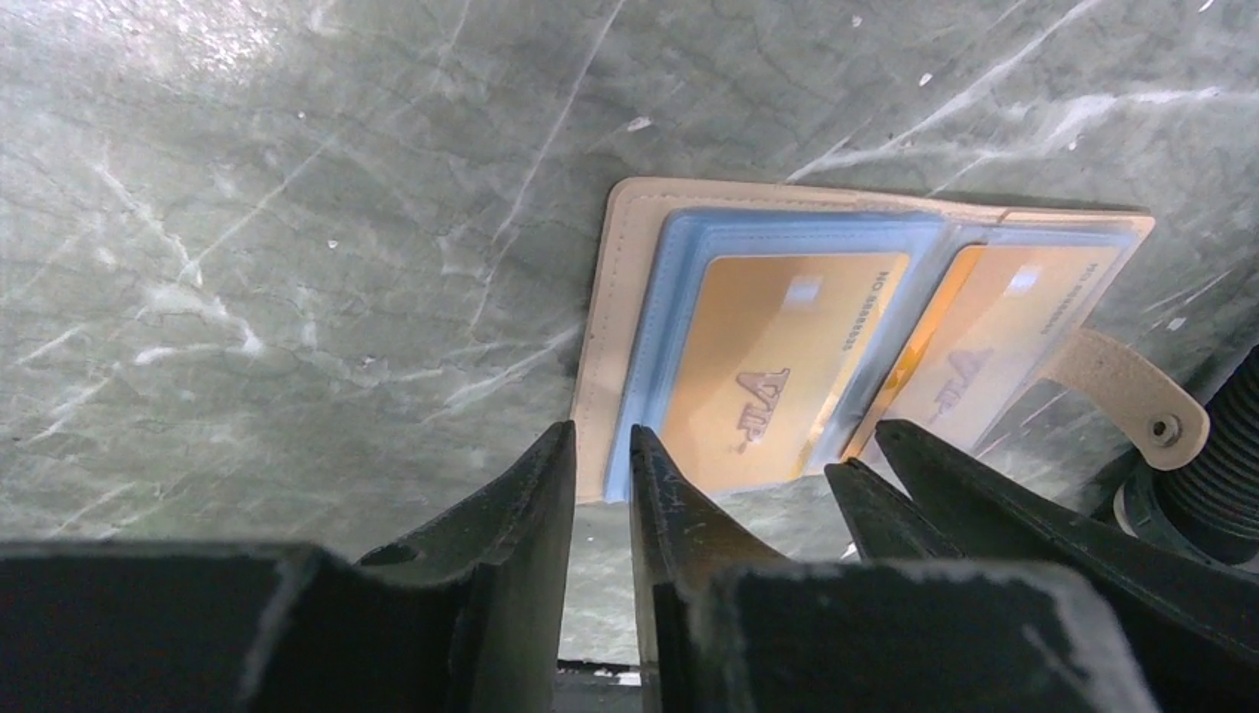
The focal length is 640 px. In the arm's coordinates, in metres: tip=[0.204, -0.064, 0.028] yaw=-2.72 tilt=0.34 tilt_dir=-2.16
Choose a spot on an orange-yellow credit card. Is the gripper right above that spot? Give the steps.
Orange-yellow credit card: pixel (789, 311)
Spot straight below the gripper: (582, 381)
Offset right in the image: about 0.051 m
Offset up in the image: about 0.016 m
Image right, in the arm's axes = (cos(yaw), sin(yaw)) = (cos(-2.72), sin(-2.72)) = (-0.912, -0.409)
Image up, in the arm's axes = (-sin(yaw), cos(yaw)) = (0.409, -0.912)
Move = offset right * image right + offset up * image up = 0.051 * (-0.912, -0.409) + 0.016 * (0.409, -0.912) = (-0.040, -0.035) m
New position = tip + move = (0.204, -0.064) + (-0.040, -0.035) = (0.164, -0.099) m
Length of the move = sqrt((-0.040)^2 + (-0.035)^2) = 0.053 m
Lined up (within 0.02 m)? 0.053 >= 0.02, so no
